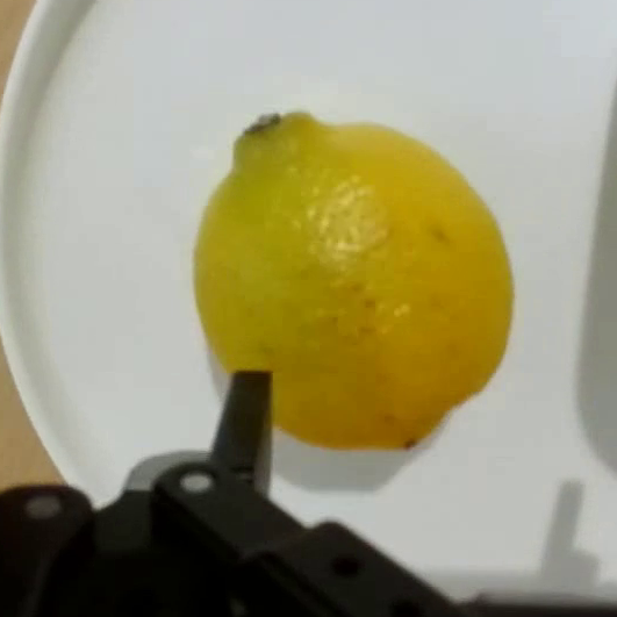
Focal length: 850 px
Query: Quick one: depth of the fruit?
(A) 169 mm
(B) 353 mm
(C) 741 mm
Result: (A)
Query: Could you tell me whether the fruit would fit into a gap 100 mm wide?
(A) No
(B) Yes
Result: (B)
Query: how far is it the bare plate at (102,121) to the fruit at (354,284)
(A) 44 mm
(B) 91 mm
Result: (B)
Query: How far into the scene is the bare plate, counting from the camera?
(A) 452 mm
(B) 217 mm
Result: (B)
